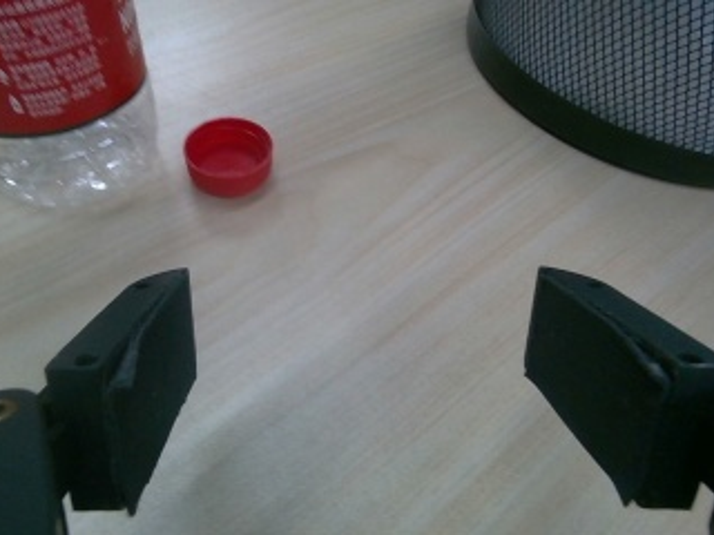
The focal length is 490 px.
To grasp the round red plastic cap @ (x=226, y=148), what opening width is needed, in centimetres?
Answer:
3.2 cm
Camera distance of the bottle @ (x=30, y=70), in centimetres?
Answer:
12.4 cm
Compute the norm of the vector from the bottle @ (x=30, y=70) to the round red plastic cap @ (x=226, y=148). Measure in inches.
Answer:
3.1 in
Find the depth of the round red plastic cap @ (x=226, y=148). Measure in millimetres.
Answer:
192 mm
